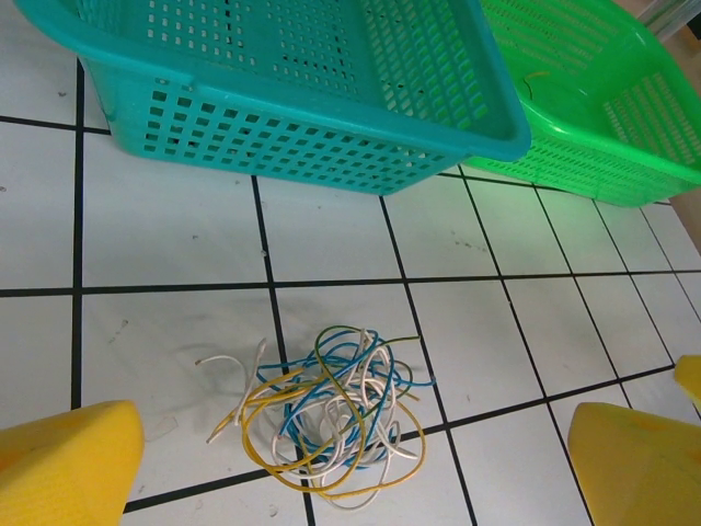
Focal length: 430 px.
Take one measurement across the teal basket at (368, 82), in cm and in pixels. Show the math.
Real size ~ 23.7 cm
Edge pixels: (99, 96), (516, 96)
Size in the image = 516 - 99 = 417 px
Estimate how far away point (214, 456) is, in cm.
20.6
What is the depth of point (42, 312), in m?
0.199
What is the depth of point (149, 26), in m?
0.295
